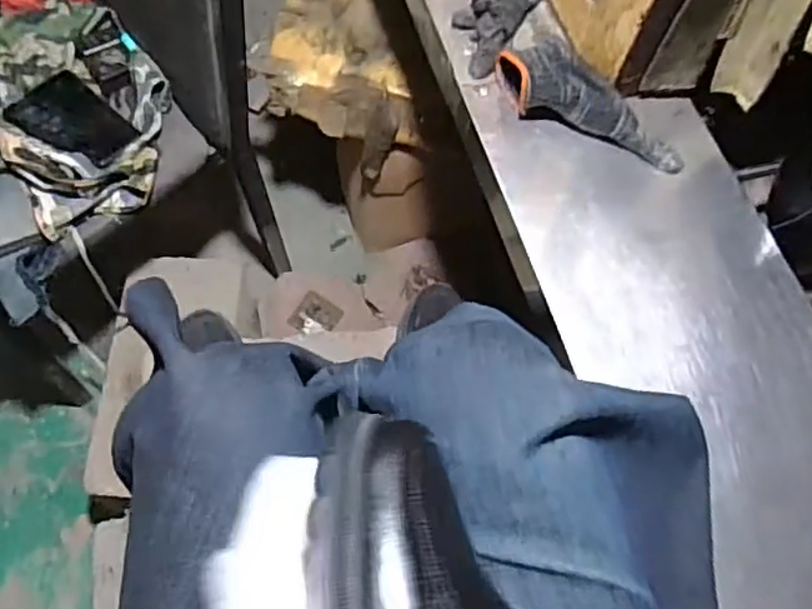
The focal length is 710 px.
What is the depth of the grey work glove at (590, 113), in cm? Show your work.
Opposite edges: (533, 43), (674, 174)
Real size ≈ 17.9 cm
Size in the image = √((674 - 533)² + (174 - 43)²) = 192 px
Depth = focal length × real size / size in the image = 710 × 17.9 / 192 = 66.2 cm
